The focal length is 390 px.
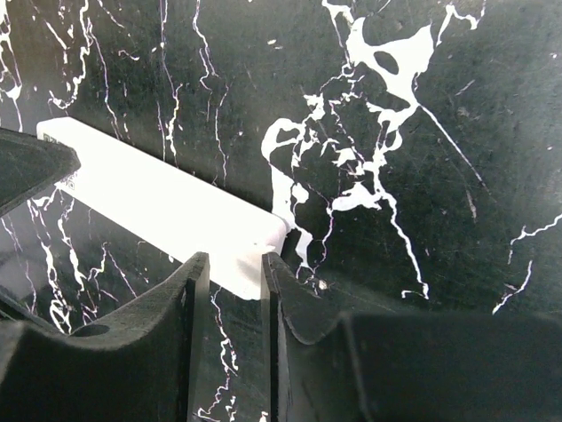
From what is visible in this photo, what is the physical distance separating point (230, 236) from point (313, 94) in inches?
2.58

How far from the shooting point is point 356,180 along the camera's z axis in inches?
5.87

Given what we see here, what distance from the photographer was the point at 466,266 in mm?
142

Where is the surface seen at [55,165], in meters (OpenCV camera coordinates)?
(-0.110, -0.022, 0.179)

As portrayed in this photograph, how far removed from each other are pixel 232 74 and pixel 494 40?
0.299 ft

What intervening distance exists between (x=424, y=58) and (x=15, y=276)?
36.2 cm

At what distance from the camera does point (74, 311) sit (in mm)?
296

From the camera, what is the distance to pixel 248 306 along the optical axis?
0.201 metres

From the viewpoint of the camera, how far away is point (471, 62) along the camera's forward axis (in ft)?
0.391

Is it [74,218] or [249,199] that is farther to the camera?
[74,218]

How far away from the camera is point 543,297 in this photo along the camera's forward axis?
0.134m

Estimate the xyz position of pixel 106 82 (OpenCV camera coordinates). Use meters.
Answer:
(-0.088, -0.065, 0.189)

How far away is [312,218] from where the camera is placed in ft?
0.538

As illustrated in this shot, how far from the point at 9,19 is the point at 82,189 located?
11.0 cm

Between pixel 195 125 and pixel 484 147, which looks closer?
pixel 484 147

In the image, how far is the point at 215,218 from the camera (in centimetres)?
16.4

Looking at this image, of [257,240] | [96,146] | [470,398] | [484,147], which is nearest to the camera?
[470,398]

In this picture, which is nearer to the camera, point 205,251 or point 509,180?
point 509,180

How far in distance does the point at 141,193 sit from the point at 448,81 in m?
0.131

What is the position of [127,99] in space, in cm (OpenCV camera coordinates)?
(-7.7, -5.5, 18.7)

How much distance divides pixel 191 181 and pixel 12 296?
0.946ft

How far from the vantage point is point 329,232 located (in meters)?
0.163

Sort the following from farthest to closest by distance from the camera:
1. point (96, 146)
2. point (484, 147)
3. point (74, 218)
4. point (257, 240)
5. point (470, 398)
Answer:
1. point (74, 218)
2. point (96, 146)
3. point (257, 240)
4. point (484, 147)
5. point (470, 398)
